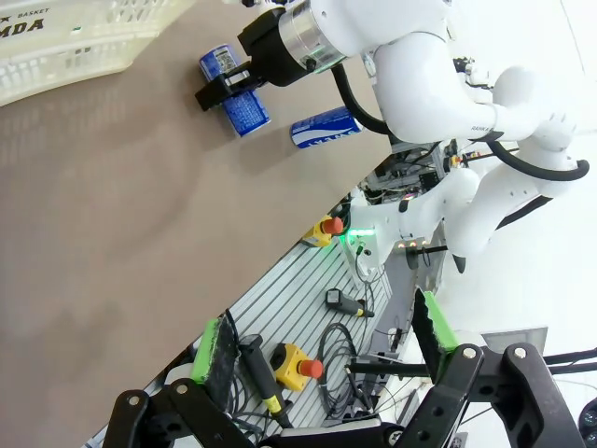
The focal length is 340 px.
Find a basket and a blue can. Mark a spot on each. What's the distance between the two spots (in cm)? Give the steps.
Basket: at (57, 42), depth ~ 19.6 cm
Blue can: at (332, 125), depth ~ 56.2 cm
Difference across the image ~ 25.8 cm
Depth difference = 56.2 - 19.6 = 36.6 cm
Straight-line distance = sqrt(difference across the image**2 + depth difference**2) = sqrt(25.8**2 + 36.6**2) = 44.8 cm
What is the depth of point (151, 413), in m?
0.09
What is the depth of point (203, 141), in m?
0.44
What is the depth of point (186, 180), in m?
0.41
